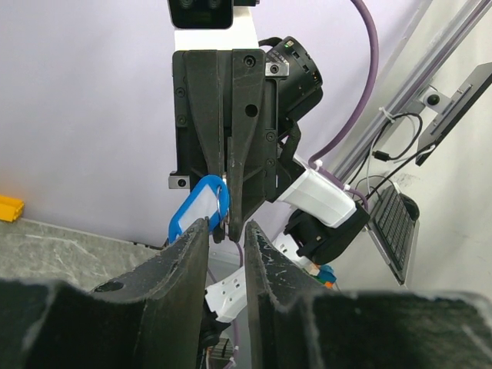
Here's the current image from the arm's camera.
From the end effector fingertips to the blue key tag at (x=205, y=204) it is 14 mm.
